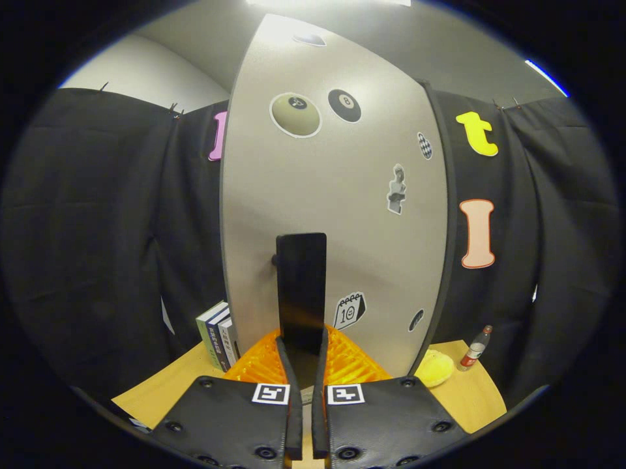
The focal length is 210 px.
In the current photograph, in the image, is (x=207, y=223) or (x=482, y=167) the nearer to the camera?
(x=482, y=167)

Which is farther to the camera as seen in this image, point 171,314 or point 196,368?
point 171,314

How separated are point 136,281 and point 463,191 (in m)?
0.799

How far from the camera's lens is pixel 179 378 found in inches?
8.32

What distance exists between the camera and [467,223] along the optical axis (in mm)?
312

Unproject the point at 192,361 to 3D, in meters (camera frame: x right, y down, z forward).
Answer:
(-0.213, 0.253, 0.264)

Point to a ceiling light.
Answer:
[325, 0]

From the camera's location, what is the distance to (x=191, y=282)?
0.507m

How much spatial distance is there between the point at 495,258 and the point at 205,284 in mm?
671

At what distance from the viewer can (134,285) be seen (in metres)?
0.414

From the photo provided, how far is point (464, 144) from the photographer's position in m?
0.296

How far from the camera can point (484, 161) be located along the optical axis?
287 millimetres

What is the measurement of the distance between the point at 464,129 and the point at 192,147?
64.6 centimetres

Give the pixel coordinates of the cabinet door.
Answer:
(338, 215)

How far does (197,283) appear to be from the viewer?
0.503 metres

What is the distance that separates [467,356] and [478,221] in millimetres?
276

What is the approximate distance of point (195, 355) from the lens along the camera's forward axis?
28.5cm

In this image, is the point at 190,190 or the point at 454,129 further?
the point at 190,190

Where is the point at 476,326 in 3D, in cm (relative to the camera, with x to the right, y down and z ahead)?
(35.2, 21.9, 31.3)
